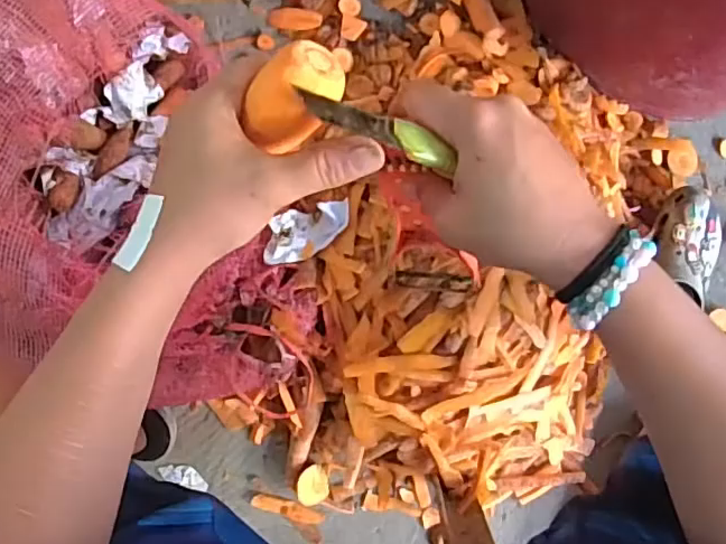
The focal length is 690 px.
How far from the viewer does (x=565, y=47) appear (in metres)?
0.747

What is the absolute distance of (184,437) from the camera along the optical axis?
776 mm

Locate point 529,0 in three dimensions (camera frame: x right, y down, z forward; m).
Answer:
(0.210, -0.327, 0.777)

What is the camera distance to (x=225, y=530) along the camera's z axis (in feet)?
1.425

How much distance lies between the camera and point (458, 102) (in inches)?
12.27

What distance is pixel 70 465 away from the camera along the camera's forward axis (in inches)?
11.03

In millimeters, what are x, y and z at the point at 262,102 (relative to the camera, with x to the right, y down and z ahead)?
(-43, -76, 299)

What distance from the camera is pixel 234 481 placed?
2.541ft

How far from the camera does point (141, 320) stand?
11.49 inches

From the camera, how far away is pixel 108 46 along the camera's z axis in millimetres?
676

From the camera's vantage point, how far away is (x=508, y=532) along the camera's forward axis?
780 mm

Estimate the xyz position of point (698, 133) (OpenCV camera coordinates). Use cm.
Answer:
(43.4, -17.7, 79.5)
